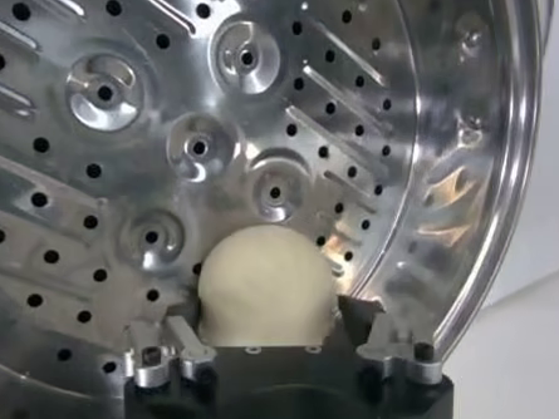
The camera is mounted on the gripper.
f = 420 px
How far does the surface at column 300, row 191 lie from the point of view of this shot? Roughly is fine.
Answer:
About 24 centimeters.
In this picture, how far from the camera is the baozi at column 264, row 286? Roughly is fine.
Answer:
About 22 centimeters.
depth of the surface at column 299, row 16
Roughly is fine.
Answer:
About 22 centimeters.
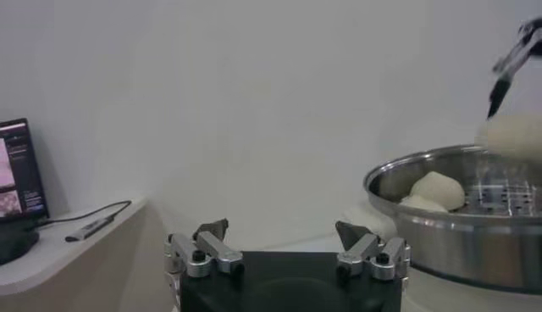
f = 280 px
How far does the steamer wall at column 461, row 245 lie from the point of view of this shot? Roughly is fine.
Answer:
About 26 centimeters.
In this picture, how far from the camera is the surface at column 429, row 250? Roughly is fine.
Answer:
About 29 centimeters.
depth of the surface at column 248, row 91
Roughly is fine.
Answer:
About 67 centimeters.
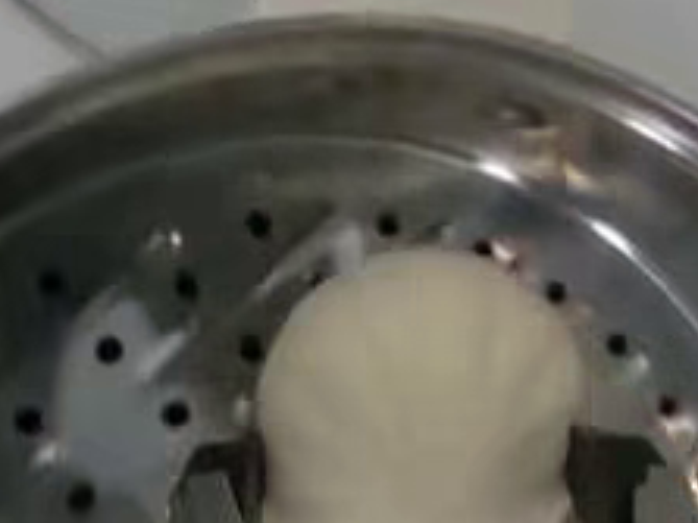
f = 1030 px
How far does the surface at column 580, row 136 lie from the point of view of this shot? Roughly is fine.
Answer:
About 24 centimeters.
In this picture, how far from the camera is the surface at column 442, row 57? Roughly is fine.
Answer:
About 23 centimeters.
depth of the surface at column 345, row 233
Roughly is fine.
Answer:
About 27 centimeters.
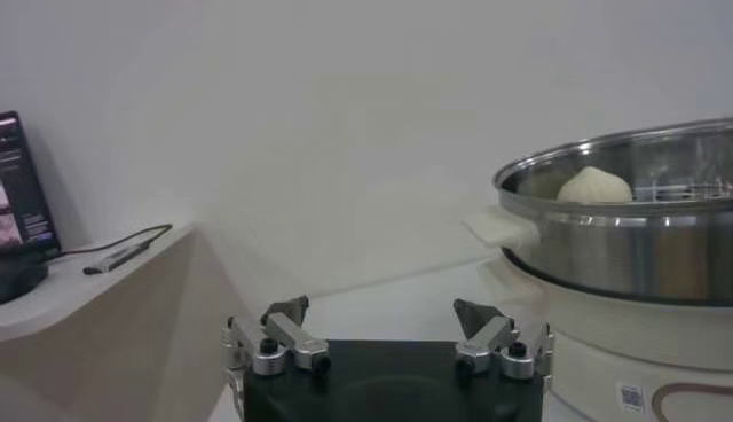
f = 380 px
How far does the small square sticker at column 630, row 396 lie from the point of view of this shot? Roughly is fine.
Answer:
About 30 centimeters.
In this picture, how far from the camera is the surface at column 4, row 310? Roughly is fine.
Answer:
About 42 centimeters.
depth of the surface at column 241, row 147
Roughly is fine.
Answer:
About 67 centimeters.
